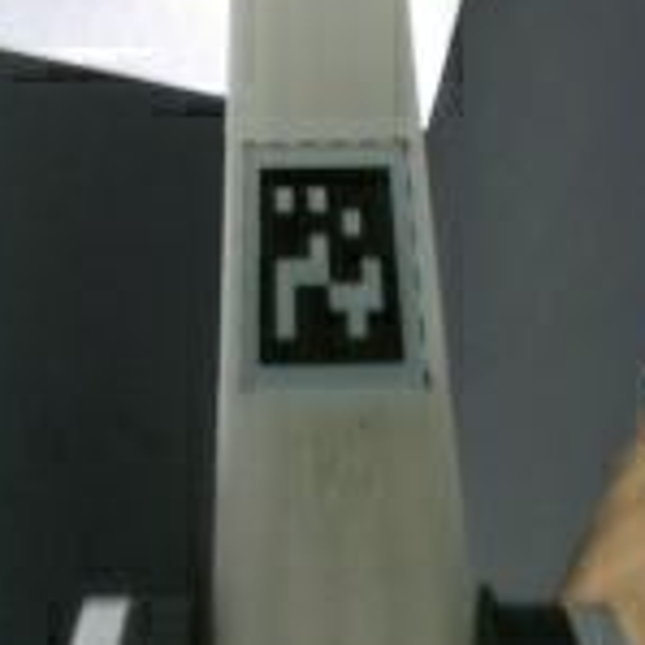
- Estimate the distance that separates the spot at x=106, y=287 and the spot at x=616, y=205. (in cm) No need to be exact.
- 23cm
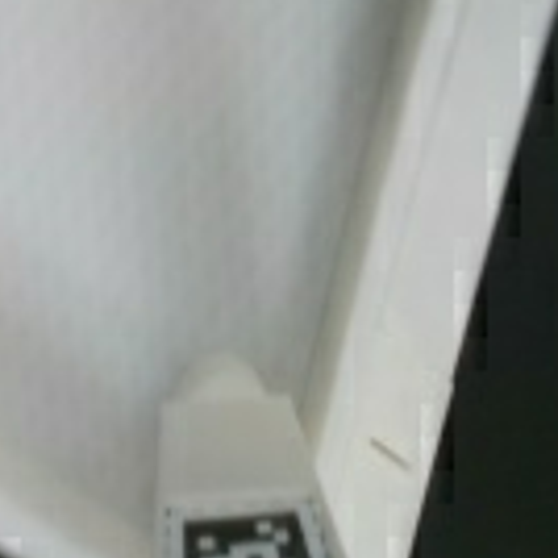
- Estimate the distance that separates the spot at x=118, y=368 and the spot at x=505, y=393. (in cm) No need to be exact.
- 12cm
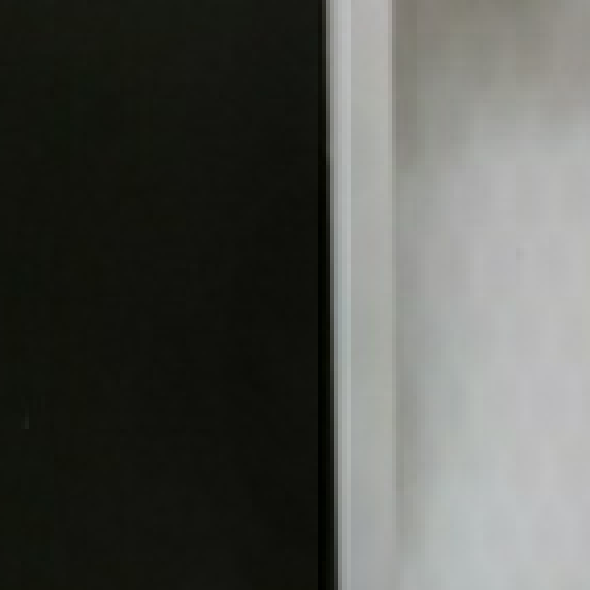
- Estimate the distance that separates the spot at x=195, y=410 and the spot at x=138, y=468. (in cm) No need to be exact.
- 1cm
